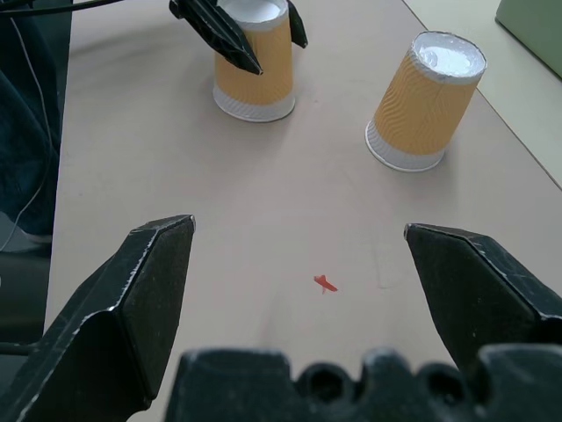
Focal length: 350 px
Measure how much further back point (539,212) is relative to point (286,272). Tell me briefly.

Around 4.7 cm deeper.

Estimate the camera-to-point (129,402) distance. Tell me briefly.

6.4 cm or so.

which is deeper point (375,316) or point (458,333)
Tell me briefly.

Farther: point (375,316)

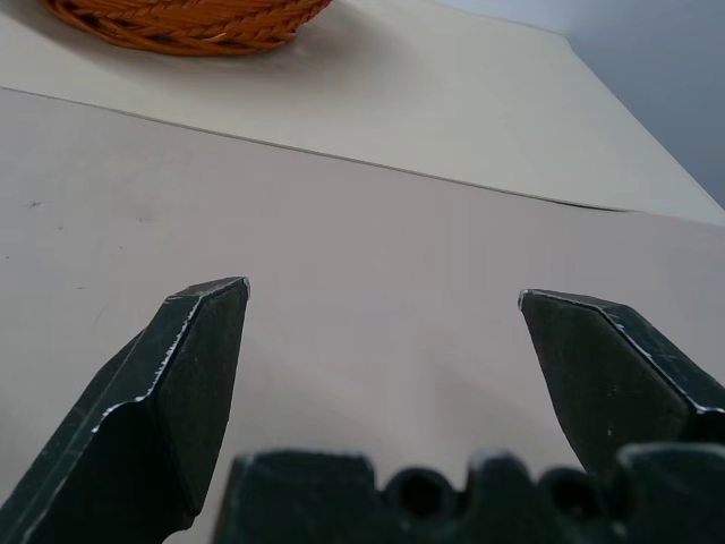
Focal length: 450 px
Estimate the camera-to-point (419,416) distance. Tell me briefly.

13.8 cm or so.

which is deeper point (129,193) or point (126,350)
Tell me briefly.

Farther: point (129,193)

